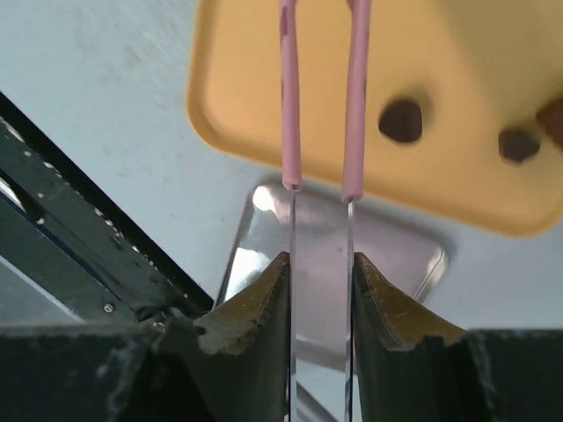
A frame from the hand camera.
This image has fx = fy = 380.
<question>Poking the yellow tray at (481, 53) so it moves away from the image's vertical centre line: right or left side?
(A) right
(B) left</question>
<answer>B</answer>
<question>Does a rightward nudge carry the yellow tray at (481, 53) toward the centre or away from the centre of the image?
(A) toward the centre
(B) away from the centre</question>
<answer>B</answer>
